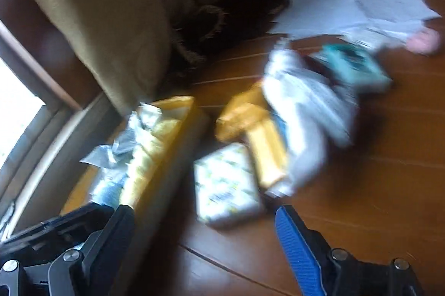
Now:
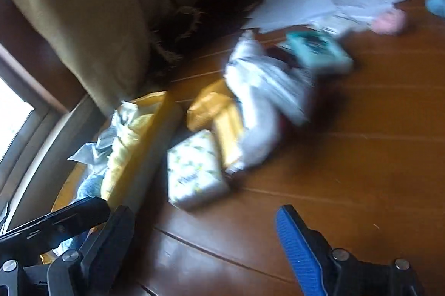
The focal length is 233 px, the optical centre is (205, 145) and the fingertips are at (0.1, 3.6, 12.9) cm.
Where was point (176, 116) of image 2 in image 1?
[202, 123]
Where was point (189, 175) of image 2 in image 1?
[222, 193]
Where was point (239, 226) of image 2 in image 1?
[271, 247]
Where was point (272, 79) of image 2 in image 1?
[319, 98]
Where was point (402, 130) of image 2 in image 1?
[437, 158]
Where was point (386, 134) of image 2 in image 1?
[422, 161]
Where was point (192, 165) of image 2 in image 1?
[225, 182]
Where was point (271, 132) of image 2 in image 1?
[318, 156]
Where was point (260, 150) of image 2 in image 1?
[307, 174]
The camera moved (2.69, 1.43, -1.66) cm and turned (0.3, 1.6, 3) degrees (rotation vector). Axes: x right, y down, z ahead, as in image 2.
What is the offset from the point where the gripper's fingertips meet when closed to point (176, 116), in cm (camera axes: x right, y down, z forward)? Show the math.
Same point in image 1: (202, 123)
Lens distortion: too large to triangulate
Depth ≈ 32.6 cm
Right of the camera = (x - centre x) × depth / focal length = (176 - 205) × 32.6 / 233 = -4.1 cm
Down from the camera = (y - centre y) × depth / focal length = (116 - 145) × 32.6 / 233 = -4.1 cm
Offset = (right, down, depth) - fingertips = (-4.1, -4.1, 32.6) - (0.1, 3.6, 12.9) = (-4.2, -7.7, 19.7) cm
If I closed now, would that point be between the fingertips? no
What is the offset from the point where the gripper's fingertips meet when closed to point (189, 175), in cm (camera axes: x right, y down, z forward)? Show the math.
Same point in image 1: (222, 193)
Lens distortion: small
Without the rotation = (222, 193) rotated by (-0.3, -1.6, -3) degrees = (218, 193)
Parallax in x = 218 - 189 = 29 px
Pixels from centre = 218 - 205 = 13 px
Depth = (focal length × move right - pixels from centre × move ahead) / parallax = (233 × 2.69 - 13 × (-1.66)) / 29 = (626.77 - (-21.58)) / 29 = 648.35 / 29 = 22.4 cm
Right of the camera = (x - centre x) × depth / focal length = (189 - 205) × 22.4 / 233 = -1.5 cm
Down from the camera = (y - centre y) × depth / focal length = (175 - 145) × 22.4 / 233 = 2.9 cm
Offset = (right, down, depth) - fingertips = (-1.5, 2.9, 22.4) - (0.1, 3.6, 12.9) = (-1.6, -0.7, 9.5) cm
If I closed now, would that point be between the fingertips? no
